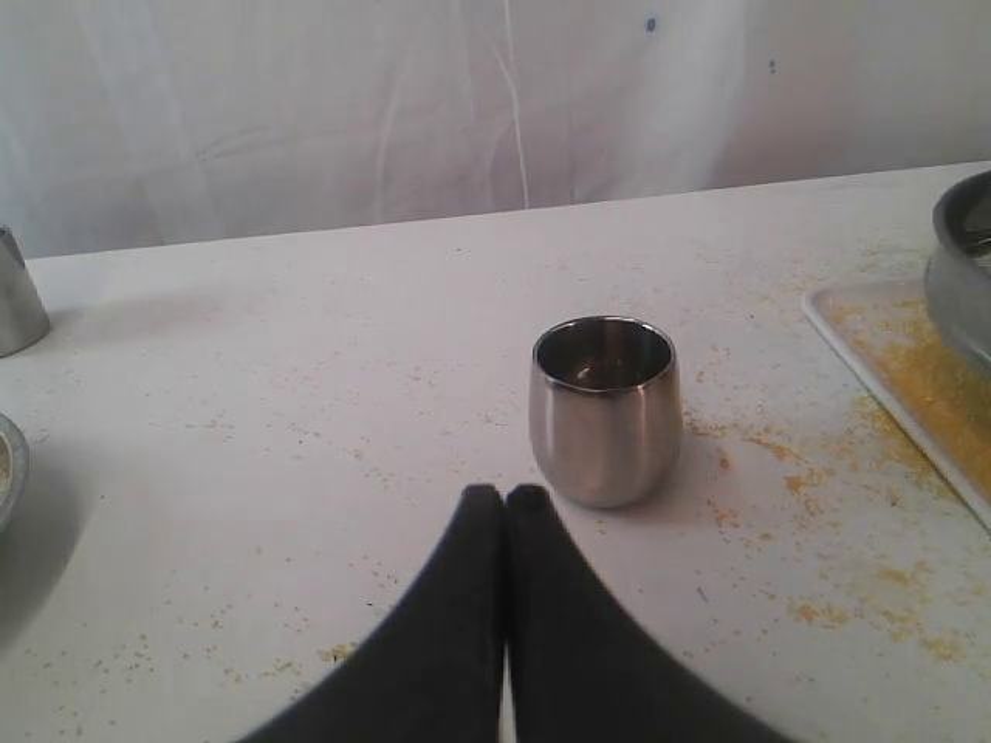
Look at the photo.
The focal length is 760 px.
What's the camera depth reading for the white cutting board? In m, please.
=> Around 0.499 m.
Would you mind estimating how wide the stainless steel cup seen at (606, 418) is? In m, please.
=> Around 0.070 m.
